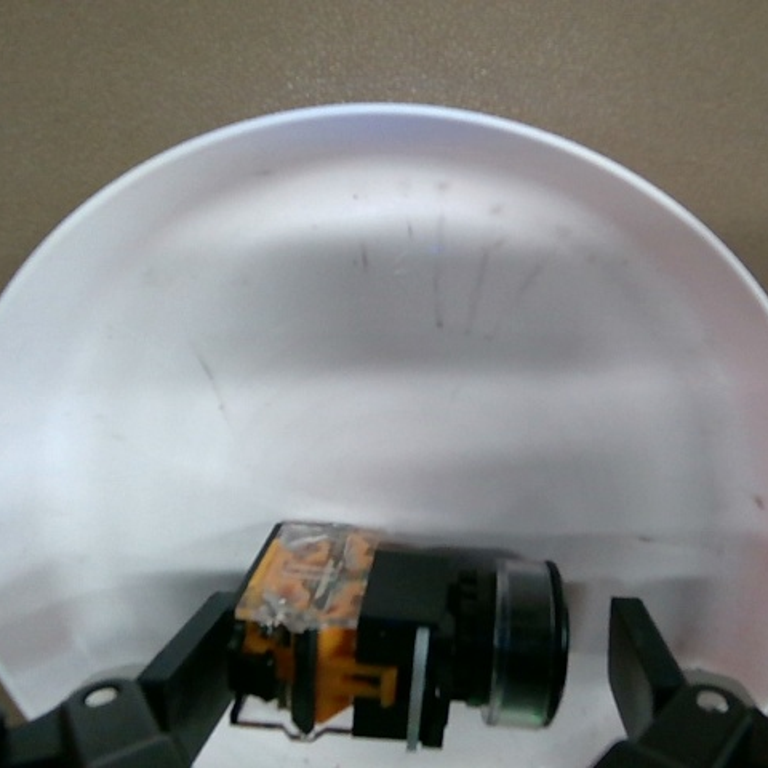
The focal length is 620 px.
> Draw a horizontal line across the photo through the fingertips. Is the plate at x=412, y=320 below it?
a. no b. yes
a
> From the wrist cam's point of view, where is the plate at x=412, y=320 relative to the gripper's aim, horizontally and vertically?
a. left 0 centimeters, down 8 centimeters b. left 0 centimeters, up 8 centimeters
b
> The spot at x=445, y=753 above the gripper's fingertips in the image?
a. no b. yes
a
